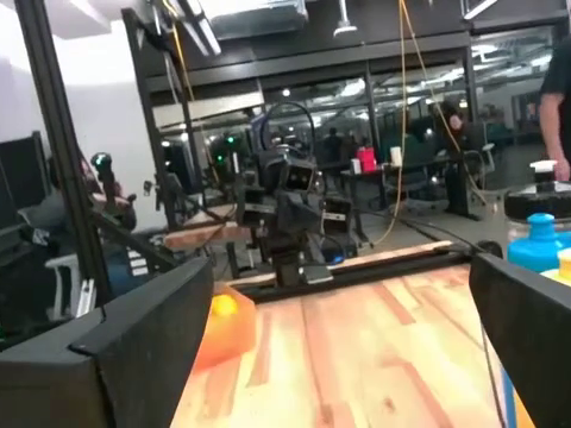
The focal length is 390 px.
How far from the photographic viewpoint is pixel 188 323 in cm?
9.2

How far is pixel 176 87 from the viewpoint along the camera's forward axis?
3833mm

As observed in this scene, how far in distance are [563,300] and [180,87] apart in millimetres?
4099

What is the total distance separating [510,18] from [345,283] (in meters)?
4.733

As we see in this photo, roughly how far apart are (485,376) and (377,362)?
0.128 metres

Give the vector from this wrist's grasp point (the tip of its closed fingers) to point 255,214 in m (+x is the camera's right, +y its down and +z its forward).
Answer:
(-0.062, -0.018, 0.471)

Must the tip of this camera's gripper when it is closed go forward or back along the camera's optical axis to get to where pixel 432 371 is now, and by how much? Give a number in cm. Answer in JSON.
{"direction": "forward", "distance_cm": 33.3}

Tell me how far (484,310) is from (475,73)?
4.848 m

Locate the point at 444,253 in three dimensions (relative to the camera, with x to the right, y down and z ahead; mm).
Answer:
(338, 85, 803)

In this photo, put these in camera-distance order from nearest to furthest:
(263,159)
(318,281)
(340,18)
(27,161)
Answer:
(263,159), (318,281), (27,161), (340,18)

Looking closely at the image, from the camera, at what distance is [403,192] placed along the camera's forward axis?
4448 millimetres

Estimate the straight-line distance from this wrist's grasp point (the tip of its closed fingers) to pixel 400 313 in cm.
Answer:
53.9

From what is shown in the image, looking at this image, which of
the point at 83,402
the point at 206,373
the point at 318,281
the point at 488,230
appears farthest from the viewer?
the point at 488,230

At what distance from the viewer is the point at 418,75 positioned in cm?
412.3

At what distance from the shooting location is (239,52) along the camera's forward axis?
401.6 centimetres

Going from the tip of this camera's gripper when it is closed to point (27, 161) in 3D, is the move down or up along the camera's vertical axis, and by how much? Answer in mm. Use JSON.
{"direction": "up", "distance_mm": 365}

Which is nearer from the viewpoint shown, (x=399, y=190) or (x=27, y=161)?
(x=27, y=161)

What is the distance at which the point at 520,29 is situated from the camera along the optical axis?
4.145m

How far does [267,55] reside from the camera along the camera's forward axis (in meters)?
4.027

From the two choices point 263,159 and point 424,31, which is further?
point 424,31

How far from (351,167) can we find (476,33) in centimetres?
204.9

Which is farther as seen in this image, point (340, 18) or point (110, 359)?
point (340, 18)

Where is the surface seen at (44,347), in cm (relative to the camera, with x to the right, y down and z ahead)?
(-3.8, 2.1, 6.4)

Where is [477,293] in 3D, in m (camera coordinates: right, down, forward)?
(0.052, 0.021, 0.101)

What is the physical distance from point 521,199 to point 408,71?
4.255m

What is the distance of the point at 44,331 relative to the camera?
0.779m

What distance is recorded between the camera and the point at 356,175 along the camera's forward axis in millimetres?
4047
